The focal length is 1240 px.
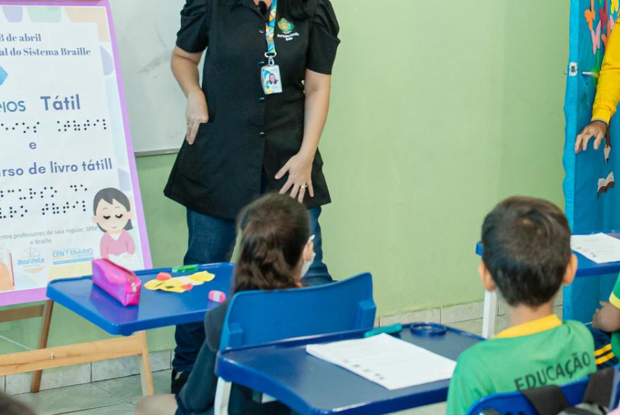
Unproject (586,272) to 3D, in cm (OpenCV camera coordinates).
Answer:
(77, 18, 339)

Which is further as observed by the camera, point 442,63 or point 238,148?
point 442,63

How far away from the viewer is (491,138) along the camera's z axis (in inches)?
222

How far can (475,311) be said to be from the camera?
571 cm

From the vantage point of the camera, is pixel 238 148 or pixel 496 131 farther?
pixel 496 131

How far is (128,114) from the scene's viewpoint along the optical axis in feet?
14.8

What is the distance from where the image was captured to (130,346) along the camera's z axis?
14.1 feet

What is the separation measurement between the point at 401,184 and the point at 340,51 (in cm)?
66

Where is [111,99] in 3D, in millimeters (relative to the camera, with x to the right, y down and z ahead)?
(-676, -372, 4338)

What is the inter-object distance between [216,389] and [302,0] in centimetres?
205

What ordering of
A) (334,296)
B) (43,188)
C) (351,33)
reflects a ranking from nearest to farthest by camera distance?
(334,296)
(43,188)
(351,33)

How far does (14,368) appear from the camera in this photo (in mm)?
4139

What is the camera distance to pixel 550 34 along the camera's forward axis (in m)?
5.74

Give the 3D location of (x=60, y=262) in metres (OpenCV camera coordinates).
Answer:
(-0.81, 0.18, 4.16)

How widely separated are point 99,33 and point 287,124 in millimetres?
715

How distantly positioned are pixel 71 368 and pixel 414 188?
1.66 m

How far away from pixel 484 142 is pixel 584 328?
3.44m

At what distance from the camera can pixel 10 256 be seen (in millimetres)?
4091

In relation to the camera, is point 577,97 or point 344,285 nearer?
point 344,285

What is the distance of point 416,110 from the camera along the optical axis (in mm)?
5386

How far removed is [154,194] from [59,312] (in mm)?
560

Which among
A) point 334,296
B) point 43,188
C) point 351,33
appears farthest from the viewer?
point 351,33

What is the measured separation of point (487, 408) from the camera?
195 centimetres
